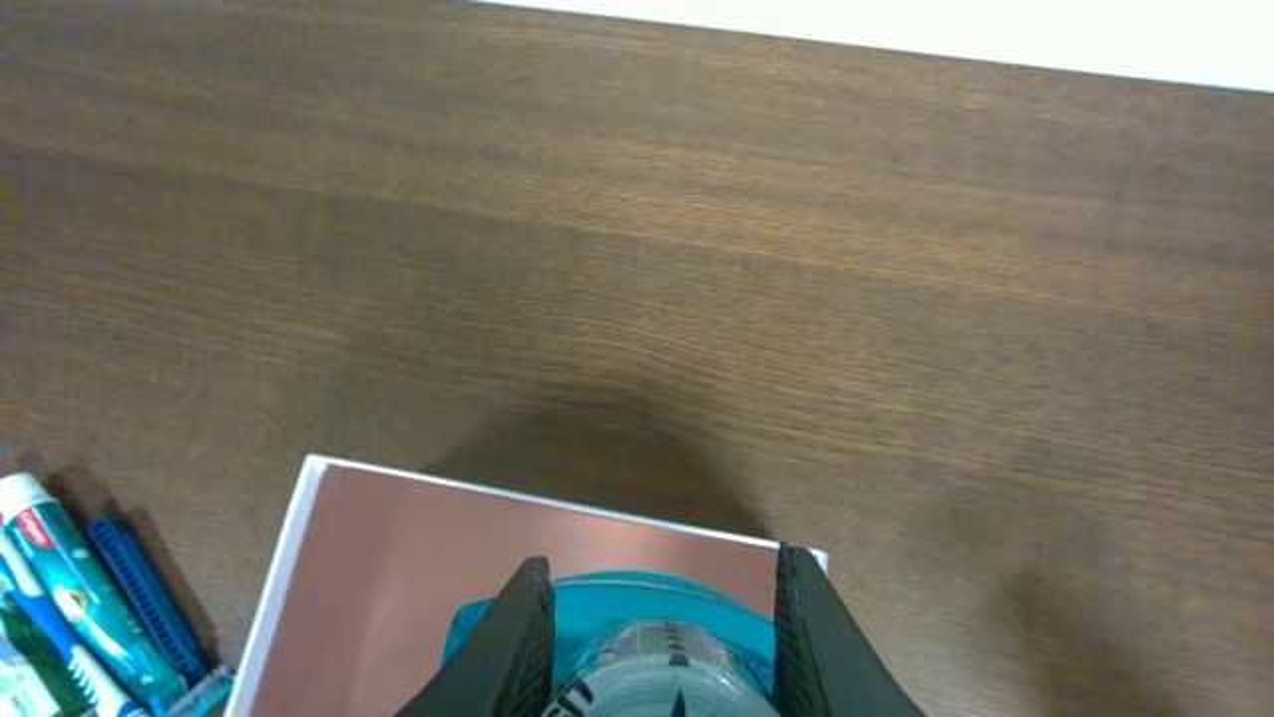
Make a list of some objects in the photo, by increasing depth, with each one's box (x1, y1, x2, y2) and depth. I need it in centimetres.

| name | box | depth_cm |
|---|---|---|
| pink box | [227, 456, 778, 717] | 30.0 |
| toothpaste tube | [0, 474, 185, 709] | 31.3 |
| dark blue comb | [88, 518, 207, 685] | 31.8 |

